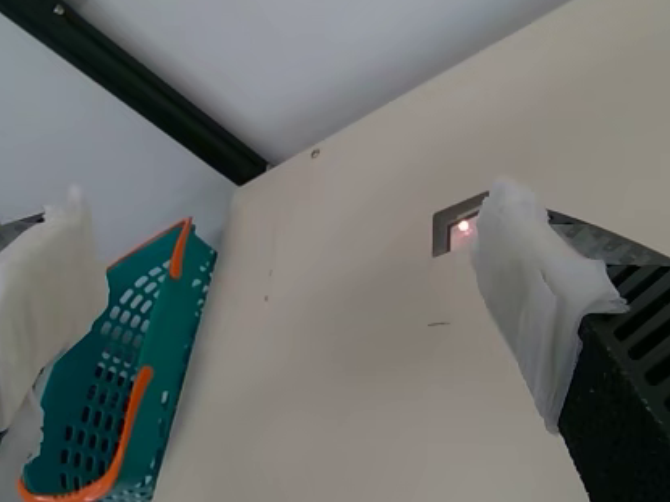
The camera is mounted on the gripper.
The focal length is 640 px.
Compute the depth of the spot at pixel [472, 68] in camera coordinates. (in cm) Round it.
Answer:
68
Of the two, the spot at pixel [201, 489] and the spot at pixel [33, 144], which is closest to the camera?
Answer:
spot at pixel [201, 489]
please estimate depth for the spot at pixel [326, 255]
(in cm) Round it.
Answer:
70
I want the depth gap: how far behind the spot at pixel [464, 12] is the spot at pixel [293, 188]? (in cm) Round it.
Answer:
12
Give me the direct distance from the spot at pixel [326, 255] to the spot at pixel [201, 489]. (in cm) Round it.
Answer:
28
